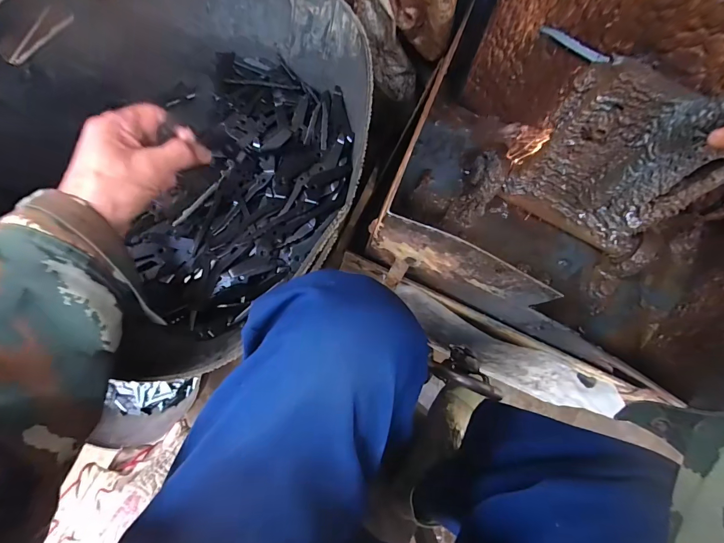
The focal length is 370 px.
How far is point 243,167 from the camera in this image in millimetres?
413

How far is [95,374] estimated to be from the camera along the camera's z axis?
274 mm

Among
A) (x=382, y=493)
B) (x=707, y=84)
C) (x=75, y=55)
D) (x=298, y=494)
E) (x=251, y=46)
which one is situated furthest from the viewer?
(x=382, y=493)

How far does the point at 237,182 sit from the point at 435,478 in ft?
1.60

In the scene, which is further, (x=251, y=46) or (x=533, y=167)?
(x=251, y=46)

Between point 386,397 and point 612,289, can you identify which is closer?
point 386,397

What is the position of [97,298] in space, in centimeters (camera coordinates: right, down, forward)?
(-19.7, 2.0, 27.3)

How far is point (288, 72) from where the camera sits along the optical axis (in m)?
0.48

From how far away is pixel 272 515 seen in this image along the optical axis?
0.23 metres

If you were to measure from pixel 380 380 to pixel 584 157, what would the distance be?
328 millimetres

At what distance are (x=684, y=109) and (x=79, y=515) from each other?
70.0 centimetres

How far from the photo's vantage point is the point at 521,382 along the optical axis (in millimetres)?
540

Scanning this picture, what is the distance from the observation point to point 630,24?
0.32 m

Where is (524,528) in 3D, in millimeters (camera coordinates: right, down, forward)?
(134, 212, 303)

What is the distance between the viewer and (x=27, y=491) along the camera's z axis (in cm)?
23.2

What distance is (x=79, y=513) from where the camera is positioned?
394mm

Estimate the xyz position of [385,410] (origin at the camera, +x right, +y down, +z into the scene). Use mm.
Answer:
(15, 92, 241)

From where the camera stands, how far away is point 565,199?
43.1 cm

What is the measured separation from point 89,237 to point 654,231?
0.66 meters

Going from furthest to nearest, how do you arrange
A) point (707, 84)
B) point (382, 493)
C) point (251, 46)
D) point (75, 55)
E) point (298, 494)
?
point (382, 493)
point (251, 46)
point (75, 55)
point (707, 84)
point (298, 494)

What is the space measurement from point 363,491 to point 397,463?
1.460ft

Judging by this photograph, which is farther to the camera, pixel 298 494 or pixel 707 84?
pixel 707 84

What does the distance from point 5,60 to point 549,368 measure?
687 millimetres
